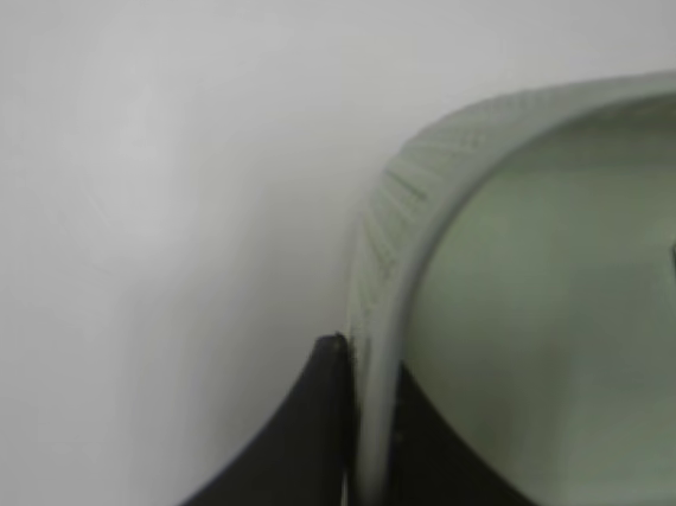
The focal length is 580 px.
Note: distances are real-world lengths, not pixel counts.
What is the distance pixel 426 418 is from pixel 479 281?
0.303 feet

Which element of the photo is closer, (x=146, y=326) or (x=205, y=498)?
(x=205, y=498)

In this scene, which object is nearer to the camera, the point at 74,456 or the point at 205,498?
the point at 205,498

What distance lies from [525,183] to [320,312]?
106 mm

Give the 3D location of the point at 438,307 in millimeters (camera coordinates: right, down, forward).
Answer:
(30, 16, 173)

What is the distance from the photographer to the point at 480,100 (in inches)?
9.70

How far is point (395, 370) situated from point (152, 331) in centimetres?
15.8

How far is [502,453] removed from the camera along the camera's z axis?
0.599ft

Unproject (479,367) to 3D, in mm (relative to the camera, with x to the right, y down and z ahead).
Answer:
(43, 35, 177)

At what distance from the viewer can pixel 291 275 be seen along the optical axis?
24.1 cm

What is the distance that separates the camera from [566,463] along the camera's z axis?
0.613 feet

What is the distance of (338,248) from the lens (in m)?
0.242

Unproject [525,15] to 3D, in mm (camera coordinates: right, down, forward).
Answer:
(80, -101, 245)

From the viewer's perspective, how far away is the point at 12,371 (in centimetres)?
22.9

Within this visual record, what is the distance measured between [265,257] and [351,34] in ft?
0.322

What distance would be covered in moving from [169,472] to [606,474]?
0.536ft

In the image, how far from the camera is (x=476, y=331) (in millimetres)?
175

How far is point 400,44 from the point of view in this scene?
0.783 ft

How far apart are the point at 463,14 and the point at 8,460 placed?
0.255 meters

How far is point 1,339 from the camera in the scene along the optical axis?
0.744 feet

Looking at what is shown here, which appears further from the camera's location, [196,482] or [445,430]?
[196,482]
